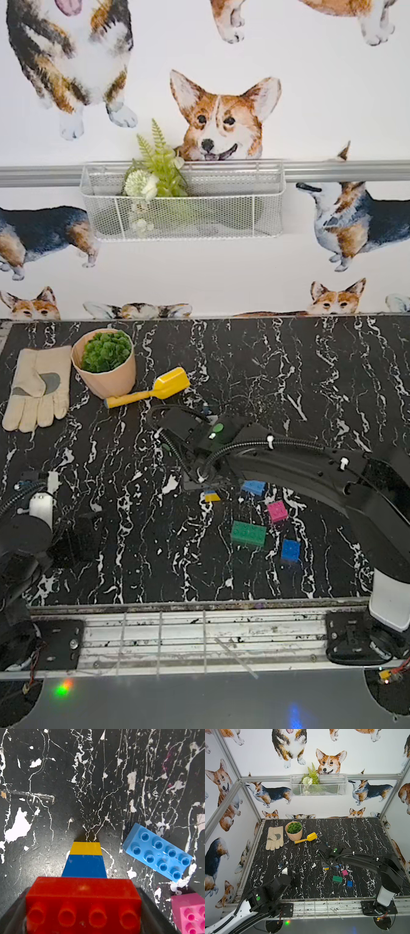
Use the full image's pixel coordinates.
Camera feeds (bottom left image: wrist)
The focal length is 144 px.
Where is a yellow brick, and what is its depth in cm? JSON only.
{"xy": [86, 848], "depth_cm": 15.3}
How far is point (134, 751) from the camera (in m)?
0.163
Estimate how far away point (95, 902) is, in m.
0.071
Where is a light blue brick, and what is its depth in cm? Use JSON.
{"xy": [158, 853], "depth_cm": 15.4}
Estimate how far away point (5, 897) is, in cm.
18.3
